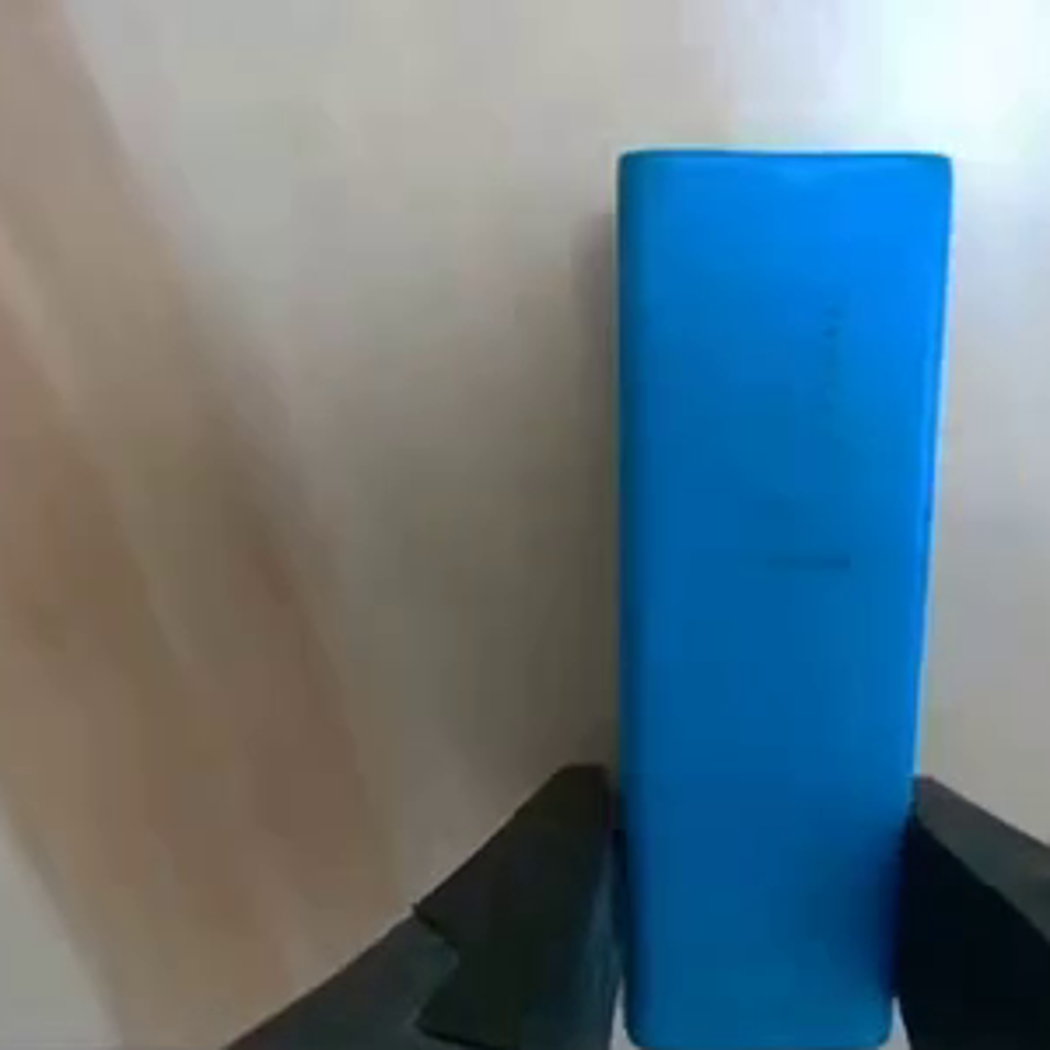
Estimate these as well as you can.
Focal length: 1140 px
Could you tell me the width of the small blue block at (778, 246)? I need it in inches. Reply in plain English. Measured across, the small blue block at (778, 246) comes to 0.9 in.
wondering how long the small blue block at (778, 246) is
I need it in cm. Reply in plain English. Judging from the image, the small blue block at (778, 246) is about 7.4 cm long.
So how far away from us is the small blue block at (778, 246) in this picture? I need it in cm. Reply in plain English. From the lens, the small blue block at (778, 246) is about 8.3 cm away.
